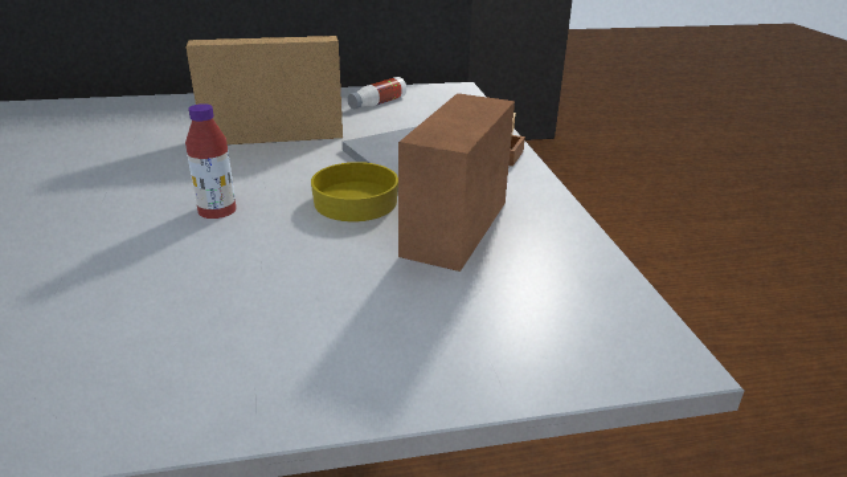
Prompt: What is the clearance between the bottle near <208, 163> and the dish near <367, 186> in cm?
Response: 11

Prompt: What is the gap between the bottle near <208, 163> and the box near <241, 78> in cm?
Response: 22

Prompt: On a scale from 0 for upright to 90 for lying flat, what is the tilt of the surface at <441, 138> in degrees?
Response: 90

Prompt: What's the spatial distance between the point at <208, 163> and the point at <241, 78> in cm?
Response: 28

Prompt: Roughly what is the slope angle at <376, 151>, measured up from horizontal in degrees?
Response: 0

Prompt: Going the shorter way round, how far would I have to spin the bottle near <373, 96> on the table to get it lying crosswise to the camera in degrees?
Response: 48

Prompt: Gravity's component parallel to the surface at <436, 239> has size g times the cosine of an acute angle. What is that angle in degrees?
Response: 0

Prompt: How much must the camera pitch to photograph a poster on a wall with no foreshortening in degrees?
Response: 30

